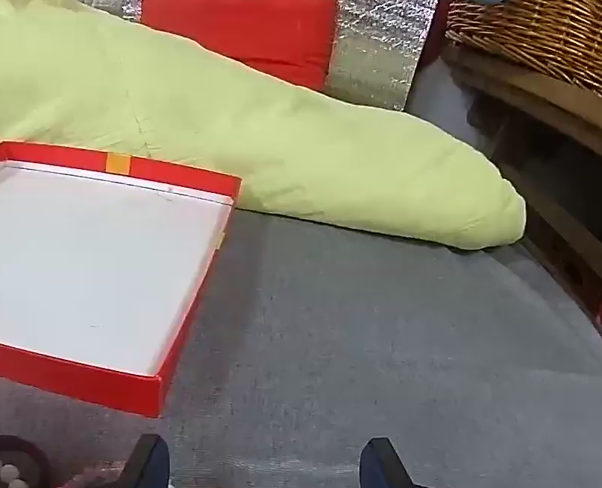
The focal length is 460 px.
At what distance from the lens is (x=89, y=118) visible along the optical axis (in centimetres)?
42.2

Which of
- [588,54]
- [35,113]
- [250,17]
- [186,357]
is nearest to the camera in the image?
[186,357]

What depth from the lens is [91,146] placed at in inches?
16.93

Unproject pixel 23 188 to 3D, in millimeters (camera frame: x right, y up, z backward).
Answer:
(-262, 63, -381)

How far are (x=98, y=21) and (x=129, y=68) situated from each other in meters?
0.103

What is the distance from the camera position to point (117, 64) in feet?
1.384

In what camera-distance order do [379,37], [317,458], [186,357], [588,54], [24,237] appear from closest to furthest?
1. [317,458]
2. [186,357]
3. [24,237]
4. [588,54]
5. [379,37]

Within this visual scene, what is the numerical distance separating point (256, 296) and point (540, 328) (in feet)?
0.954

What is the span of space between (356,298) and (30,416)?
10.12 inches

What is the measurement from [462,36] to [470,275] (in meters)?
0.495

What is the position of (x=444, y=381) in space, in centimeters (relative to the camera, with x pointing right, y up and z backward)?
(10.5, -9.5, -30.7)

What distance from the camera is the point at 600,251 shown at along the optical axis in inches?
27.23

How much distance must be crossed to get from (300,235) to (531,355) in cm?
24.4

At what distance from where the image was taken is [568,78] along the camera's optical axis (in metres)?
0.582

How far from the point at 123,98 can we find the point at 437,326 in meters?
0.367

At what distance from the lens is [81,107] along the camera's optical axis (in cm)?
41.8

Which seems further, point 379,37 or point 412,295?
point 379,37

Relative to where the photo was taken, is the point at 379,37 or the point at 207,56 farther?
the point at 379,37

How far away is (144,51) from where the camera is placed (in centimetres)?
43.9

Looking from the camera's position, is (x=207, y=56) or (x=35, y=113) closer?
(x=35, y=113)

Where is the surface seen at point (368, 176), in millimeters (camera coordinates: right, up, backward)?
(68, 68, -455)

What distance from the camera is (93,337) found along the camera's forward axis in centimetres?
24.6

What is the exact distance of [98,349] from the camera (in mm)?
238
